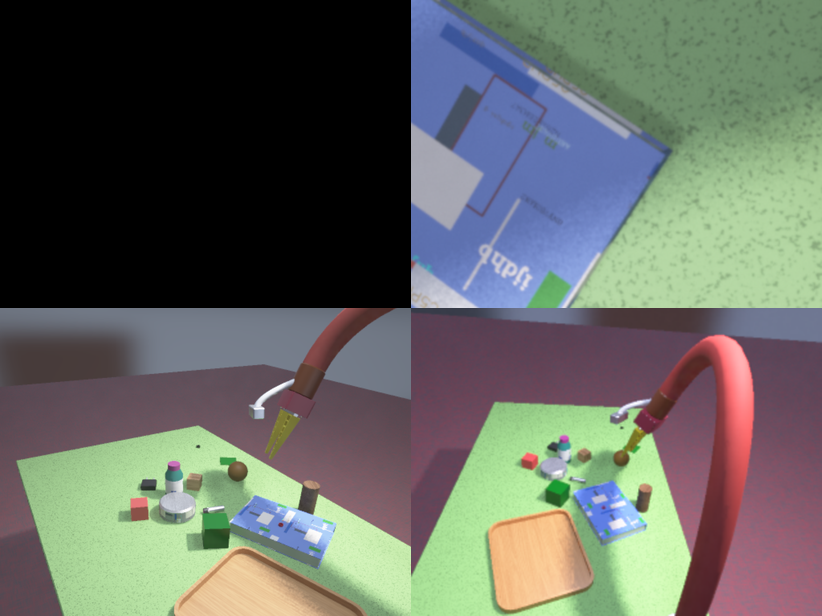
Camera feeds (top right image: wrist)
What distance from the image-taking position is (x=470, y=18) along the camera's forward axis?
0.230 m

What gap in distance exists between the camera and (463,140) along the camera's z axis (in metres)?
0.208

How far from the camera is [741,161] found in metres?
0.210

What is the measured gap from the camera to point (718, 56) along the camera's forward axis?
209mm

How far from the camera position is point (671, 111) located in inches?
8.45

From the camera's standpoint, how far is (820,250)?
0.674 ft

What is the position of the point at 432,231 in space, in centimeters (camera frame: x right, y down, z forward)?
(-7.3, 3.1, 21.4)

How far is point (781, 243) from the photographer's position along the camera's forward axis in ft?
0.685

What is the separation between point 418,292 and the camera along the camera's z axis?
0.218 metres

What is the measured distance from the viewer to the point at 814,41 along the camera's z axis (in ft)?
0.657
